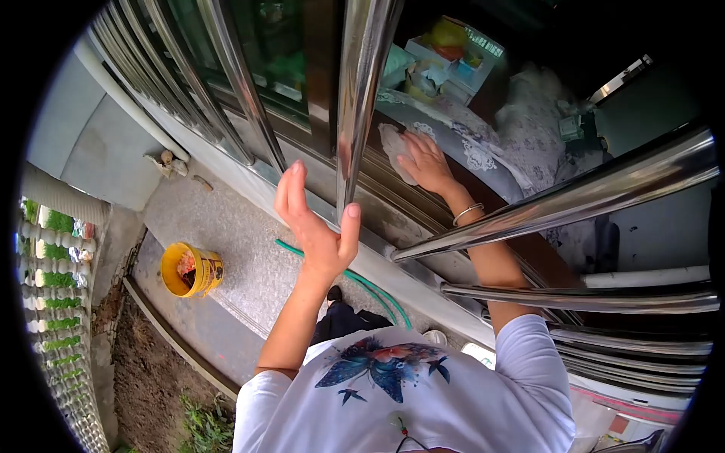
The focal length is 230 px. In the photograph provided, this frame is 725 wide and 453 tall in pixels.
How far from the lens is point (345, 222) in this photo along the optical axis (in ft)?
0.793

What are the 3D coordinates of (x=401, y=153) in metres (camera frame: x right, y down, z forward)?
(0.060, -0.176, 0.448)

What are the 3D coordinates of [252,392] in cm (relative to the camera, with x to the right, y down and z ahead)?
(-17.0, 21.5, 24.6)

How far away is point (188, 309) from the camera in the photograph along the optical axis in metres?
1.336

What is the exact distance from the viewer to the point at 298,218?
8.58 inches

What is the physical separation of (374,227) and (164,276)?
1341 mm

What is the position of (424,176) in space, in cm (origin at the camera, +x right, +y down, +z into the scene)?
(10.1, -12.4, 42.9)

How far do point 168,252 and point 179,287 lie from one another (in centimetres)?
21.9

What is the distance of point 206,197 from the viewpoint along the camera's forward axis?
4.682ft

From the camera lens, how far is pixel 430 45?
51.91 inches

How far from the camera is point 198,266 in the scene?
1002 millimetres

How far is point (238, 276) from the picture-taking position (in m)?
1.345

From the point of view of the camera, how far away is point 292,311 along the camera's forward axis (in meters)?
0.299

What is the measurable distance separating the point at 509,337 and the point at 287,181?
1.060 ft

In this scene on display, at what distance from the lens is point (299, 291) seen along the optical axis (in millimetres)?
297
